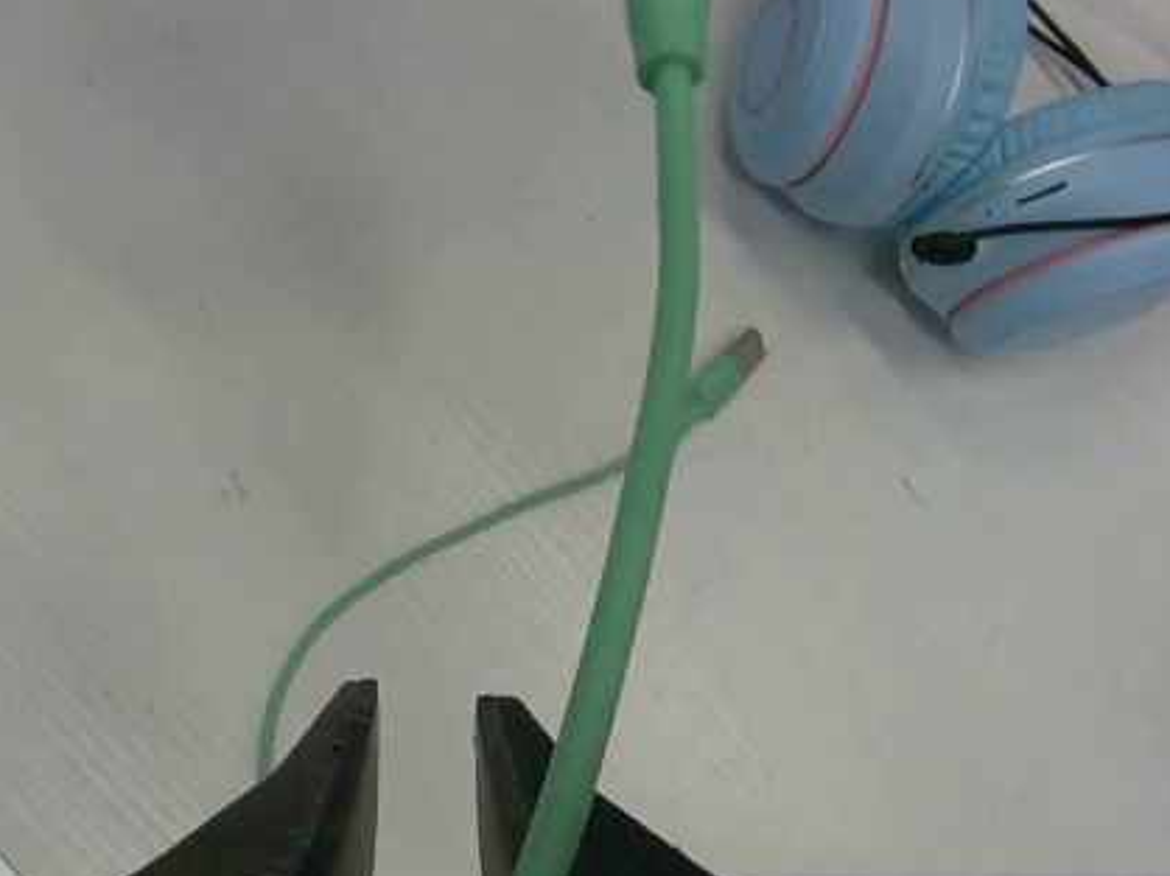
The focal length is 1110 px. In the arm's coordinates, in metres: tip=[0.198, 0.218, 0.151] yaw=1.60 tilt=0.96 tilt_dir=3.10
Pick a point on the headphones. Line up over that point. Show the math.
Headphones: at (1048, 225)
Going straight down, the gripper lands at: (374, 694)
Offset right in the picture ≈ 0.165 m
Offset up in the picture ≈ 0.113 m
Picture right, in the arm's axes = (cos(yaw), sin(yaw)) = (cos(1.60), sin(1.60)) = (-0.029, 1.000)
Picture up, in the arm's axes = (-sin(yaw), cos(yaw)) = (-1.000, -0.029)
Move = offset right × picture right + offset up × picture up = 0.165 × (-0.029, 1.000) + 0.113 × (-1.000, -0.029) = (-0.118, 0.162) m
Target = tip + move = (0.198, 0.218) + (-0.118, 0.162) = (0.080, 0.380) m
Length of the move = √((-0.118)² + 0.162²) = 0.200 m
Lined up before moving (within 0.02 m)? 0.200 ≥ 0.02, so no
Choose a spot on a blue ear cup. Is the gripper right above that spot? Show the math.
Blue ear cup: at (885, 46)
Going straight down, the gripper lands at: (374, 694)
Offset right in the picture ≈ 0.127 m
Offset up in the picture ≈ 0.160 m
Picture right, in the arm's axes = (cos(yaw), sin(yaw)) = (cos(1.60), sin(1.60)) = (-0.029, 1.000)
Picture up, in the arm's axes = (-sin(yaw), cos(yaw)) = (-1.000, -0.029)
Move = offset right × picture right + offset up × picture up = 0.127 × (-0.029, 1.000) + 0.160 × (-1.000, -0.029) = (-0.164, 0.122) m
Target = tip + move = (0.198, 0.218) + (-0.164, 0.122) = (0.034, 0.340) m
Length of the move = √((-0.164)² + 0.122²) = 0.204 m
Lined up (within 0.02 m)? 0.204 ≥ 0.02, so no
